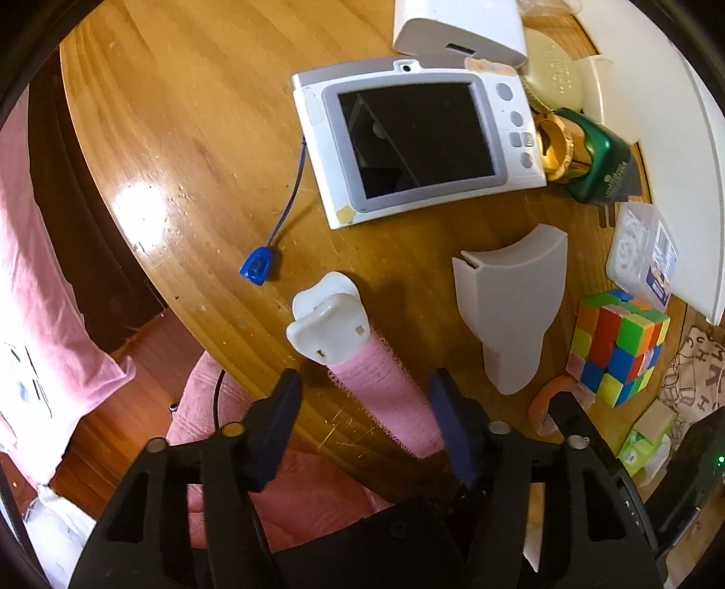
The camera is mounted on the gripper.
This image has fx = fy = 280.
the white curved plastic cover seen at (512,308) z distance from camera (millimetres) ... 104
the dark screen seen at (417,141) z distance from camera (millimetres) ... 75
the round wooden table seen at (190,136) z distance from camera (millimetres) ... 81
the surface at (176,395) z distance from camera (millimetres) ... 924
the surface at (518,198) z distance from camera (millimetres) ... 109
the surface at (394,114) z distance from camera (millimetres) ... 71
